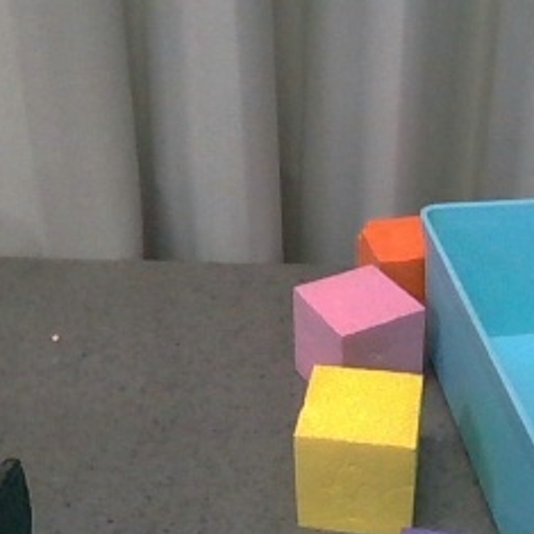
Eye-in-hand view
Input: Of the two upright gridlines in a rule-of-thirds overlay, which one, left or right, is more distant from the yellow block at (355, 441)?
Output: left
Input: Which side edge of the image, right or left, would the yellow block at (355, 441) reach if pushed sideways along the longest route out?
Output: left
